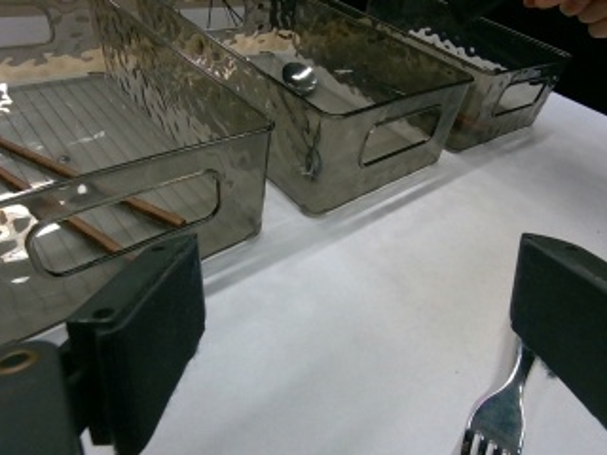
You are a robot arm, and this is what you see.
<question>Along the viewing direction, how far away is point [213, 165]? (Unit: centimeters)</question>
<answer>19.9 cm.</answer>
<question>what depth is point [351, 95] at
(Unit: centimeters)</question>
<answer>42.0 cm.</answer>
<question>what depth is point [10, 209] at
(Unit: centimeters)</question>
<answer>15.1 cm.</answer>
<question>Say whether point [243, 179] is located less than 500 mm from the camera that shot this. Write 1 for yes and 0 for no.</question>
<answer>1</answer>
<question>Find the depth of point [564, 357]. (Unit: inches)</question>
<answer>3.2 in.</answer>
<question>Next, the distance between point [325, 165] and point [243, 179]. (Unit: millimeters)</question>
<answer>57 mm.</answer>
